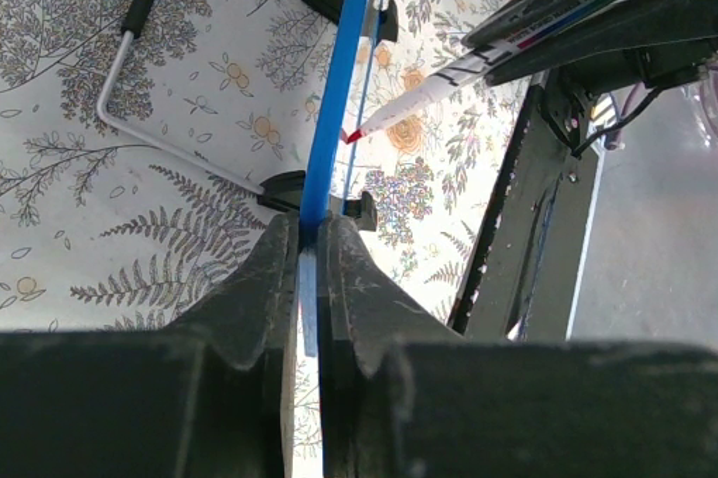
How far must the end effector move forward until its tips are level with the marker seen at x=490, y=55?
8.7 cm
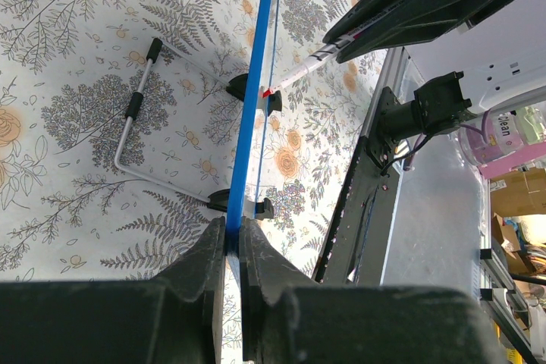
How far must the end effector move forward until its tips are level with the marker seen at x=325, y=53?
12.7 cm
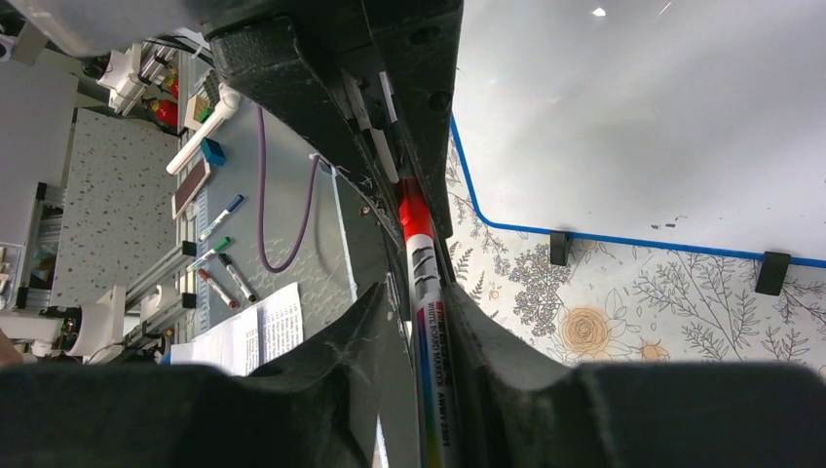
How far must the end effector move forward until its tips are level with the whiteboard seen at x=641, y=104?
15.5 cm
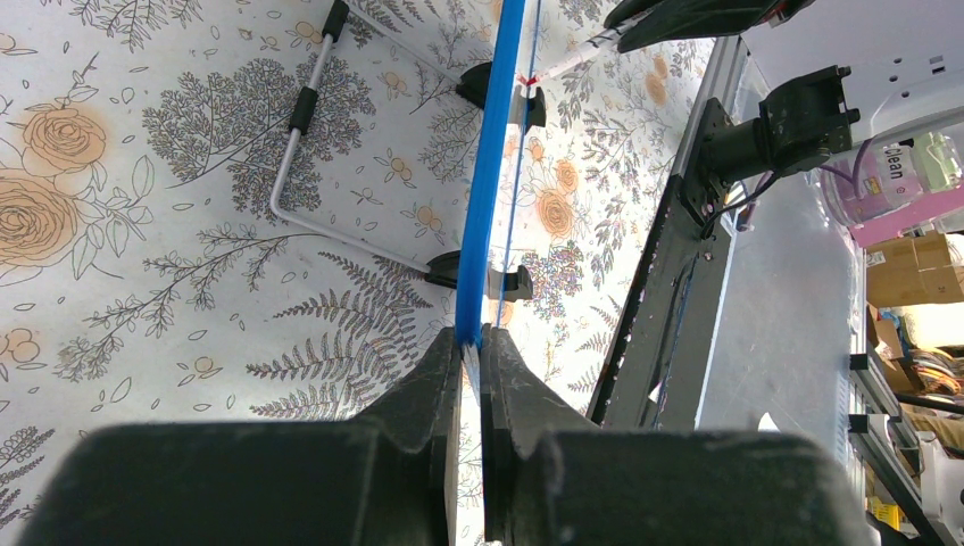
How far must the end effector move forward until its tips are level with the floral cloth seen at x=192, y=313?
5.2 cm
